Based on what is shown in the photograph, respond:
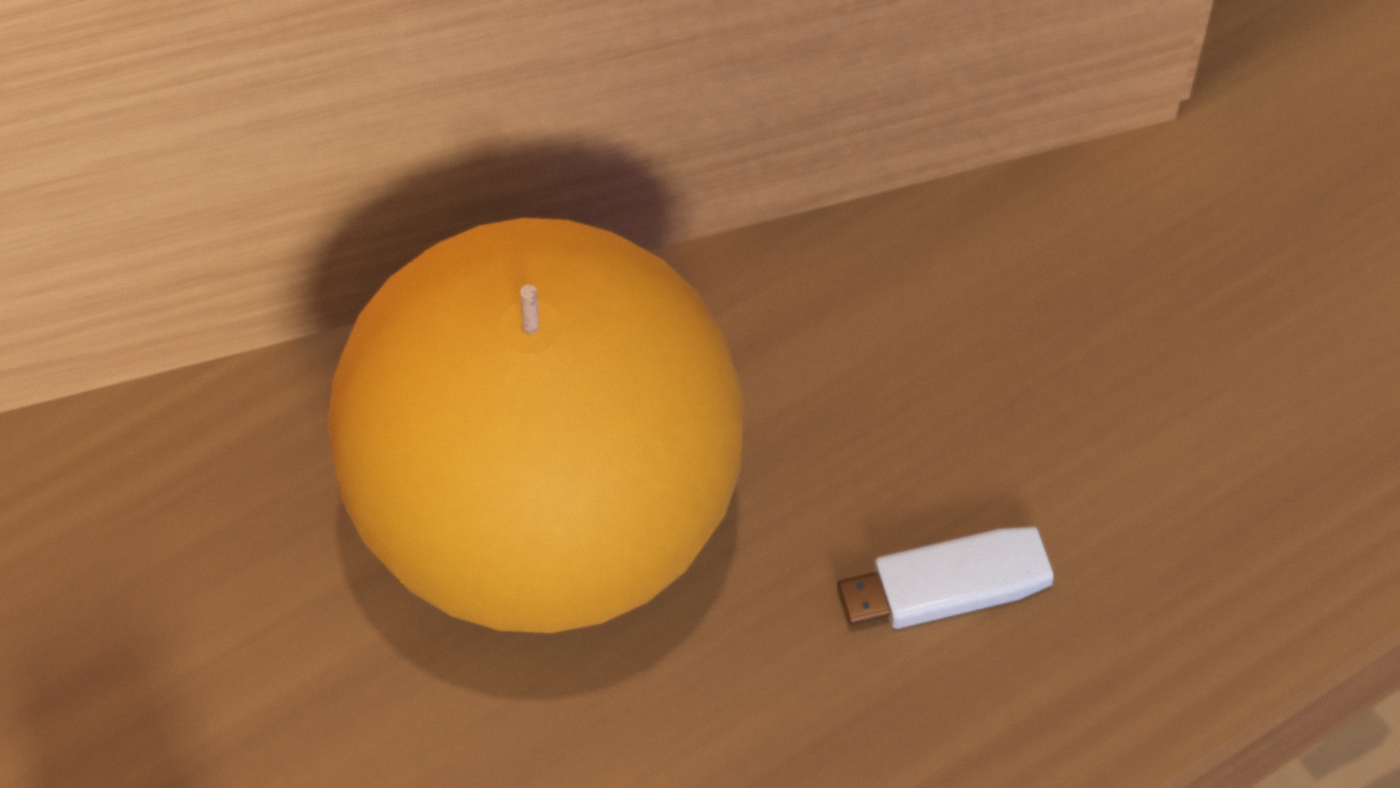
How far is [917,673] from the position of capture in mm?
536

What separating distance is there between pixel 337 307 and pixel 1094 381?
0.132m

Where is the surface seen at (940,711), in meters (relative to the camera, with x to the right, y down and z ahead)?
(0.039, 0.052, 0.532)

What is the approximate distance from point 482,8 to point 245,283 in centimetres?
7.5

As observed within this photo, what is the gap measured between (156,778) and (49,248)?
87 millimetres

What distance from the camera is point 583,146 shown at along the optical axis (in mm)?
542

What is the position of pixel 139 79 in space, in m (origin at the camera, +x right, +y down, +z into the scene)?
(-0.085, -0.048, 0.491)

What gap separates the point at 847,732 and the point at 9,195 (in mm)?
159

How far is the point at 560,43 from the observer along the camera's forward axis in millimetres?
515

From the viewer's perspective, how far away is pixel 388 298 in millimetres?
510

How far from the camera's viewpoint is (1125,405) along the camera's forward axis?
0.561 m

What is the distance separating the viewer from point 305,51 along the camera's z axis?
19.57 inches

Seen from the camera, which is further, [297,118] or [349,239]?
[349,239]

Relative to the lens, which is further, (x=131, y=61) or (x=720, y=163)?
(x=720, y=163)

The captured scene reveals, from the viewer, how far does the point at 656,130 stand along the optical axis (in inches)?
21.43

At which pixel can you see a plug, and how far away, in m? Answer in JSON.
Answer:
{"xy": [948, 578], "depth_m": 0.538}

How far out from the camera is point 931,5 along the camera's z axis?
21.14 inches
